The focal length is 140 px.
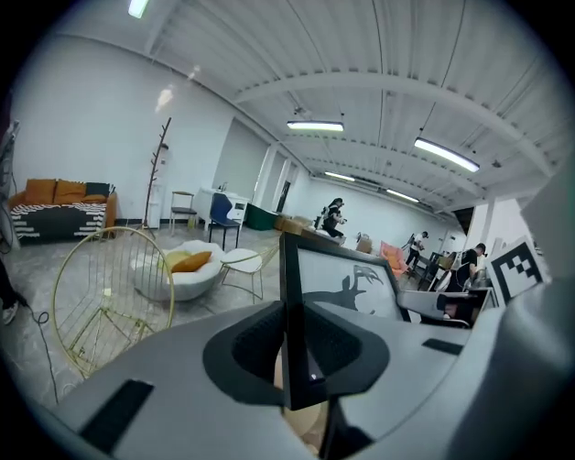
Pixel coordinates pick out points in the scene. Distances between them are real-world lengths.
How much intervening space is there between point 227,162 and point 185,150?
3.506ft

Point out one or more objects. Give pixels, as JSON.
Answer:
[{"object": "coat stand", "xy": [154, 161]}]

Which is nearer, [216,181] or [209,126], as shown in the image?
[209,126]

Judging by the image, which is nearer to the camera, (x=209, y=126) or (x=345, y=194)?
(x=209, y=126)

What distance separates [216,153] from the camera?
2.65 m

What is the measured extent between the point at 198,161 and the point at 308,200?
4.05 meters

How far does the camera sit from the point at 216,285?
1289 mm

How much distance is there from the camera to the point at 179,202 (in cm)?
223.3

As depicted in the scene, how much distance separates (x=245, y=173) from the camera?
11.908 feet

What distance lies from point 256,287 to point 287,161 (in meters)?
4.54

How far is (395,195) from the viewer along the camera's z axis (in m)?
4.16

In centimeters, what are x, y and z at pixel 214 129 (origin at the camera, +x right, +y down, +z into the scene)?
(-154.2, -211.7, 236.5)

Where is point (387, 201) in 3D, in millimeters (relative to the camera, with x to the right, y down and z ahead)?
(3687, -1079, 4371)

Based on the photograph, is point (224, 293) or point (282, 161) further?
point (282, 161)

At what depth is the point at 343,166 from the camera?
14.613 feet

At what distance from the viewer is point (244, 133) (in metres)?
3.06

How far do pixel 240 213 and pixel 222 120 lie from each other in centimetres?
218.5

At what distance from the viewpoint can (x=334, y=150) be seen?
3.65 meters
